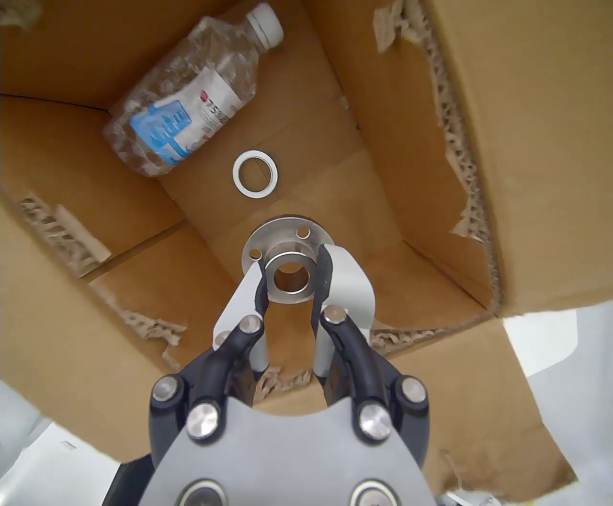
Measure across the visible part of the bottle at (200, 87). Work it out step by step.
Physical span ≈ 7.9 cm
Opposite edges: (168, 55), (230, 117)
Span in pixels = √((230 − 168)² + (117 − 55)²) = 88 px
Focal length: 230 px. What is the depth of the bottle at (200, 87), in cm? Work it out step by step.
Depth = focal length × physical span / span in pixels = 230 × 7.9 / 88 = 20.6 cm
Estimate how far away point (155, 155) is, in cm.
21.1
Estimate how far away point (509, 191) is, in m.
0.100
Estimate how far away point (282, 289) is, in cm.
12.7
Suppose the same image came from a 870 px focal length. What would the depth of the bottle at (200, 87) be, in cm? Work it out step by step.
Depth = focal length × physical span / span in pixels = 870 × 7.9 / 88 = 78.1 cm
